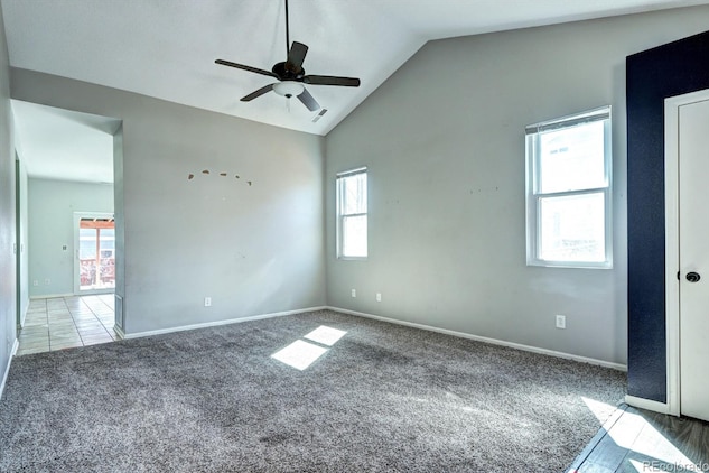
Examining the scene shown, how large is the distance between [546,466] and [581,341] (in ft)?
6.30

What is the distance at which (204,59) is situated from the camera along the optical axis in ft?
13.7

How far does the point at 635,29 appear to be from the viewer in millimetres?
3131

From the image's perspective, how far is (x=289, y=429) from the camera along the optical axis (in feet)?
7.37

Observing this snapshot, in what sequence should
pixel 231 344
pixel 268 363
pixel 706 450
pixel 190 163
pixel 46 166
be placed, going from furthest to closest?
pixel 46 166 > pixel 190 163 > pixel 231 344 > pixel 268 363 > pixel 706 450

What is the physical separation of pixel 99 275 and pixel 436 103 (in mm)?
8787

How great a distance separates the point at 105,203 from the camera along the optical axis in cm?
890

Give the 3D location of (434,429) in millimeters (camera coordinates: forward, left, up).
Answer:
(2234, -478, -1161)

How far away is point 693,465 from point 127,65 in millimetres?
5593

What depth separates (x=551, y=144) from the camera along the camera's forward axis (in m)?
3.64

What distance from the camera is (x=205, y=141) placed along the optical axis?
16.7 feet

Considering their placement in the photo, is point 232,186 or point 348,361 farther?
point 232,186

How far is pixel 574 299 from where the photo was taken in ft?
11.3

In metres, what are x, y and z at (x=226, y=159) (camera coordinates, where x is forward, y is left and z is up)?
(5.27, 1.80, 1.08)

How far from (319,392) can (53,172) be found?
7829mm

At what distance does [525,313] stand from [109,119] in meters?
5.18

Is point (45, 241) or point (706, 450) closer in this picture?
point (706, 450)

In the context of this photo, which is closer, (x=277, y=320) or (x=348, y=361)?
(x=348, y=361)

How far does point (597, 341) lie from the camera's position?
10.8 ft

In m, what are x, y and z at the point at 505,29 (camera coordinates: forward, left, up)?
(3.90, -1.59, 2.17)

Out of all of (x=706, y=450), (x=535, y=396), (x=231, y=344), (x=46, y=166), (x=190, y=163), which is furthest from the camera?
(x=46, y=166)

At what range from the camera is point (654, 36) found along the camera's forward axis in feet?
10.0

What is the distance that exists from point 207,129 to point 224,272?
6.52 ft
